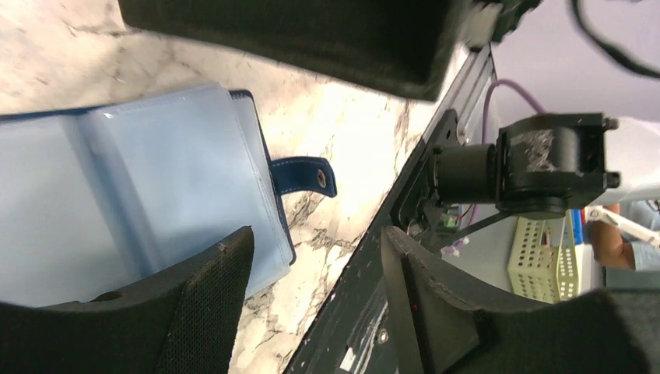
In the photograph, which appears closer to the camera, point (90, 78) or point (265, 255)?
point (90, 78)

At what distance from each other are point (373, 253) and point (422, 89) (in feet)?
0.744

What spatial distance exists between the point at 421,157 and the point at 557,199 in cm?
12.9

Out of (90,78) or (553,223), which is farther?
(553,223)

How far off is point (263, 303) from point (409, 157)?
0.213 metres

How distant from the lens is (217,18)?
7.9cm

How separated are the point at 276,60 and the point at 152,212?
3.57 inches

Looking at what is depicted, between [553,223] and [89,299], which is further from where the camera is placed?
[553,223]

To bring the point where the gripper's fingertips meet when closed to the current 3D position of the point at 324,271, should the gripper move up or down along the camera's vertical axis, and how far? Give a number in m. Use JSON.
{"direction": "down", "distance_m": 0.037}

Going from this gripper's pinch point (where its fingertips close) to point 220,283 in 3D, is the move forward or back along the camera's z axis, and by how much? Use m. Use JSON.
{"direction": "back", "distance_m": 0.046}

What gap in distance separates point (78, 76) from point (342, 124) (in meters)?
0.164

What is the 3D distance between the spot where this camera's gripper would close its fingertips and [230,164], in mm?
52

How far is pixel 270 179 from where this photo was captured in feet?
0.589

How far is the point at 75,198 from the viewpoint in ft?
0.387

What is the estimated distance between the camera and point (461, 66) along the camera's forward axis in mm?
468

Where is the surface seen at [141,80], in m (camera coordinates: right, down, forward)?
(-0.083, -0.048, 0.144)

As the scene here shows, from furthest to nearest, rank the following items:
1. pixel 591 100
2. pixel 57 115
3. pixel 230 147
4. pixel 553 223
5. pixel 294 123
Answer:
pixel 553 223, pixel 591 100, pixel 294 123, pixel 230 147, pixel 57 115

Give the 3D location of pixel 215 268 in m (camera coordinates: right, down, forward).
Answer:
(-0.035, 0.023, 0.099)

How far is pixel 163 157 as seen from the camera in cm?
13.9

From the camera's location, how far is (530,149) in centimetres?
28.3

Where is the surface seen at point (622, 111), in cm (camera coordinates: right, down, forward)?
(44.5, -12.3, 51.3)

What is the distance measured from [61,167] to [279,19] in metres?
0.096

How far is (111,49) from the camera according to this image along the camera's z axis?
135mm

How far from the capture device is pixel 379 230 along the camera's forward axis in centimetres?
29.4

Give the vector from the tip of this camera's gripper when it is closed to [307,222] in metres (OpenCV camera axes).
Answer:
(-0.010, 0.002, 0.073)

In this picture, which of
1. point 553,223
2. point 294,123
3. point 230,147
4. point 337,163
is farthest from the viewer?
point 553,223

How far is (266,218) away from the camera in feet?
0.566
